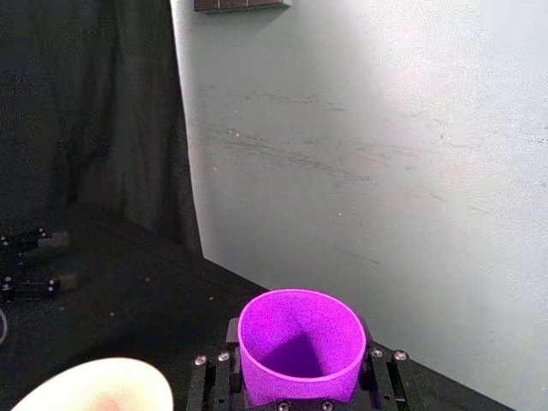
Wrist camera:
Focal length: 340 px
- is the spot at column 517, row 390 closer than 110 cm to the camera
1: No
2: Yes
- 2: Yes
- In this image, which is closer: the spot at column 308, row 63 or the spot at column 390, row 63?
1: the spot at column 308, row 63
2: the spot at column 390, row 63
- 2: the spot at column 390, row 63
- Could you estimate how far the spot at column 467, row 138 is from the camera?
1: 59.3 cm
2: 125.0 cm
- 1: 59.3 cm
- camera to the spot at column 329, row 171 distance pls
1: 235.4 cm
2: 77.6 cm
3: 135.2 cm
4: 409.8 cm
- 2: 77.6 cm
- I'd like the distance from the camera to the spot at column 493, row 227.
1: 163.7 cm
2: 60.8 cm
3: 268.6 cm
4: 99.7 cm
- 2: 60.8 cm
- how far is it the spot at column 517, row 390 to the spot at column 308, row 63
1: 79.6 cm
2: 38.3 cm
3: 165.4 cm
4: 18.5 cm
- 1: 79.6 cm
